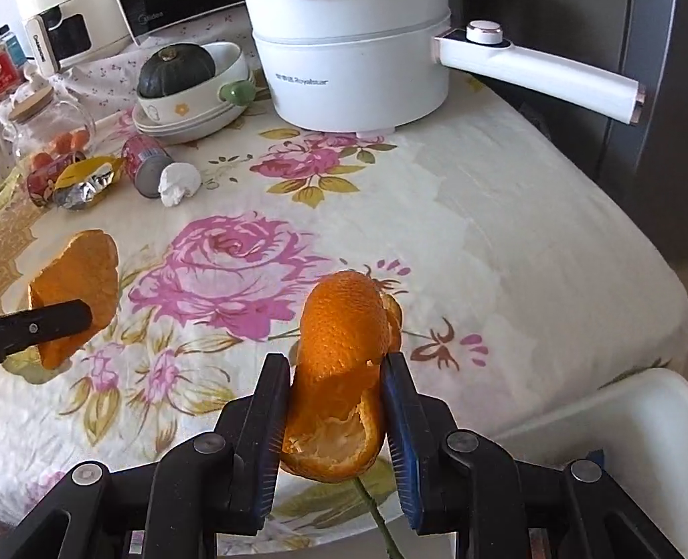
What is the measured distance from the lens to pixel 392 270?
12.01 inches

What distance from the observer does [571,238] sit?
0.297 metres

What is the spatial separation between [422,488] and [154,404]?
0.246m

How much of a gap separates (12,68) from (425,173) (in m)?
0.846

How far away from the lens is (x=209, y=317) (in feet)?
0.988

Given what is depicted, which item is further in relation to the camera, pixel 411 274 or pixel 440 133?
pixel 440 133

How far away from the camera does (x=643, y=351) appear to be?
9.14 inches

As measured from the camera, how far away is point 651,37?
28.1 centimetres

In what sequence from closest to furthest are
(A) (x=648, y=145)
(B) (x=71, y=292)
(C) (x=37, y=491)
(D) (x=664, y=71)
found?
(B) (x=71, y=292), (C) (x=37, y=491), (D) (x=664, y=71), (A) (x=648, y=145)

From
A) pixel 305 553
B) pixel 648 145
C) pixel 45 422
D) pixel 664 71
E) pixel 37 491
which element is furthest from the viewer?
pixel 305 553

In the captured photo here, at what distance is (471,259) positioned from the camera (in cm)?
30.0

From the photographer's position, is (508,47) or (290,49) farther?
(290,49)

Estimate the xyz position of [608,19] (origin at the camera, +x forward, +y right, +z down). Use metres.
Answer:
(0.337, 0.314, -0.298)

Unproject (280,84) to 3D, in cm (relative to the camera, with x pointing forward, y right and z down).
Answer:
(39.8, -6.7, -20.6)

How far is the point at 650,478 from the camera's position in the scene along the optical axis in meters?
0.279

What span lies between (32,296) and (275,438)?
0.185m

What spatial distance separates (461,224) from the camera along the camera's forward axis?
325mm

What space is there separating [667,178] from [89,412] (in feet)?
2.186

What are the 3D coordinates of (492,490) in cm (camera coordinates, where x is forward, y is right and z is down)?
(6.3, 2.6, 3.7)

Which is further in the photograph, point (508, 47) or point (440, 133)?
point (440, 133)

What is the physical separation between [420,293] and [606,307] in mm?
139

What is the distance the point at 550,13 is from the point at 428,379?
54.7 cm

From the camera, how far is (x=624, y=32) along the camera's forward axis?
12.62 inches
